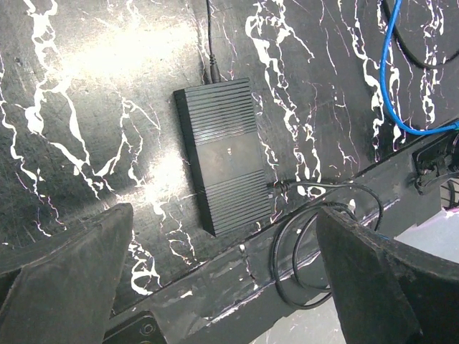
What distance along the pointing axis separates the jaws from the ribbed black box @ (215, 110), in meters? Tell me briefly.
0.140 m ahead.
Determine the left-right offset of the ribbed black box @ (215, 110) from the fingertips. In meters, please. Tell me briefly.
It's 0.009 m left.
